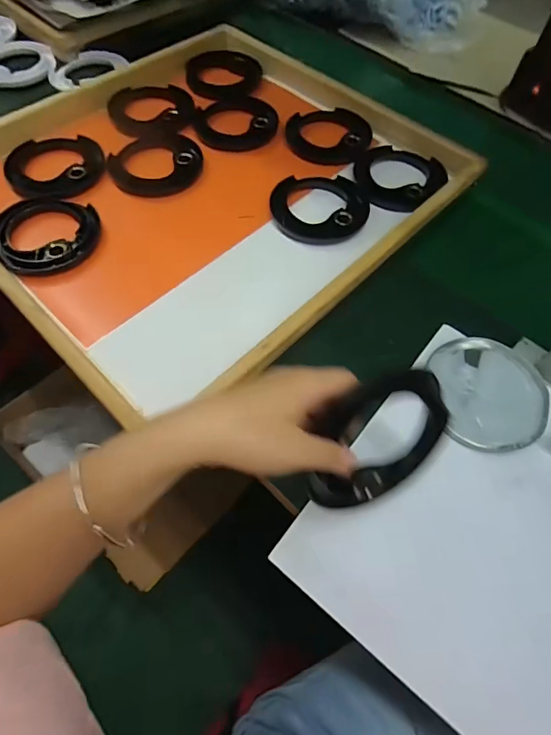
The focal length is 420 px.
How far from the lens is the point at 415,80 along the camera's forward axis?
796 mm

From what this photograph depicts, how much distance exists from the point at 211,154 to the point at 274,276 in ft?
0.821

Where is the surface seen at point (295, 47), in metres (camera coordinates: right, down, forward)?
(0.043, -0.685, 0.896)

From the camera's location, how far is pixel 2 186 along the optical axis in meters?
0.597

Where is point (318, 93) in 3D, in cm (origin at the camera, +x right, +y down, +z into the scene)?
(7.3, -45.7, 69.8)

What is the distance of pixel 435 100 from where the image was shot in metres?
0.776

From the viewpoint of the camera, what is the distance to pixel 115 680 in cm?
87.8

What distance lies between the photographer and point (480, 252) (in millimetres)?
678

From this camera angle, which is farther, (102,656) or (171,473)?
(102,656)

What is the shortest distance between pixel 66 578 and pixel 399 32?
99.5 cm

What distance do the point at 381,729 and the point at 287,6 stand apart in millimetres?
1177

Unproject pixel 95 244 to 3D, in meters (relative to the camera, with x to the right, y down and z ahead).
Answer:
(-0.231, -0.158, 0.535)

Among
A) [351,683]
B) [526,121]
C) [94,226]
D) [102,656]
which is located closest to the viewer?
[351,683]

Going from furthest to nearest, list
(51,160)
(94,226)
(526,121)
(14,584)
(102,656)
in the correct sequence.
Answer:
(102,656) > (526,121) > (51,160) > (94,226) > (14,584)

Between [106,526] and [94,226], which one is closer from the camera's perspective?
[106,526]

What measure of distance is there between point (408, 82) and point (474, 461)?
75.6 cm

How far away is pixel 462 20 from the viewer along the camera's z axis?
0.827 metres

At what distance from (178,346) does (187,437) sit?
259 mm

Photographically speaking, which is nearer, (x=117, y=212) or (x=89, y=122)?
(x=117, y=212)

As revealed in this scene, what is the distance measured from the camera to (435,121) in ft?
2.602

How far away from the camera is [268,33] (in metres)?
0.892

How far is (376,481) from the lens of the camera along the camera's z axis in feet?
1.116
